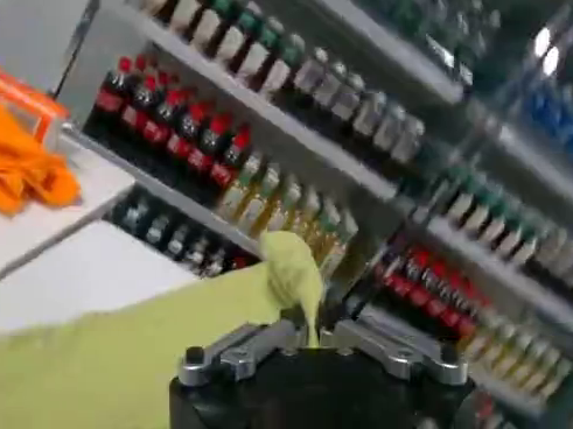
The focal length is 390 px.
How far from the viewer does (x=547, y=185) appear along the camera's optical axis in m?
1.304

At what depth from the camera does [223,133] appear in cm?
112.0

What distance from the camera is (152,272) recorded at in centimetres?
60.0

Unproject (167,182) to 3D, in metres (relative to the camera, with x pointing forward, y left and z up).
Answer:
(1.111, 0.343, 0.092)

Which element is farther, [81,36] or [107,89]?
[107,89]

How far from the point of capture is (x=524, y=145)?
119.9 centimetres

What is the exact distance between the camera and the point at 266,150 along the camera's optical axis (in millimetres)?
1393

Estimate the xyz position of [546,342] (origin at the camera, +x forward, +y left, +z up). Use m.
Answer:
(1.539, -1.054, -0.517)

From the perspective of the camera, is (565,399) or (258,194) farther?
(565,399)

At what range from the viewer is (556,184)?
1.249 m

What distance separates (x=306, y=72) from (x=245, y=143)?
268 millimetres

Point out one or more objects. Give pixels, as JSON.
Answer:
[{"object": "lime fabric", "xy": [123, 350]}]

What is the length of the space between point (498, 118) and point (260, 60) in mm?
667

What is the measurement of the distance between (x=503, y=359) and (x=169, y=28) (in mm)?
1537

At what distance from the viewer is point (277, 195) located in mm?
1191

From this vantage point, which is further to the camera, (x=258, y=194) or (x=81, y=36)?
(x=258, y=194)

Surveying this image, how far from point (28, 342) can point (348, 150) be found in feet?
3.217

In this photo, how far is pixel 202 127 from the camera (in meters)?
1.111
